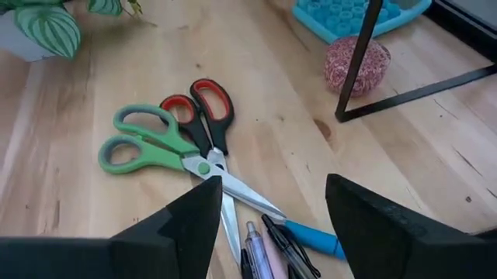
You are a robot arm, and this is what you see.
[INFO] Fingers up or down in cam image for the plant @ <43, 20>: up
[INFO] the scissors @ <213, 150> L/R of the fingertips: left
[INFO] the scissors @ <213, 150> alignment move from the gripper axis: left 4.5 cm, down 3.5 cm
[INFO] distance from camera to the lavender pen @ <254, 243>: 18.5 cm
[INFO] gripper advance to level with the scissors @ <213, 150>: 12.3 cm
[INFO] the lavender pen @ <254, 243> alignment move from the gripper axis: left 0.7 cm, down 8.0 cm
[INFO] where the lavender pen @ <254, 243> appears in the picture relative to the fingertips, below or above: below
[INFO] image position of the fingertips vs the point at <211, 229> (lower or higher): higher
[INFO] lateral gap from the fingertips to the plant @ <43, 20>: left 23.1 cm
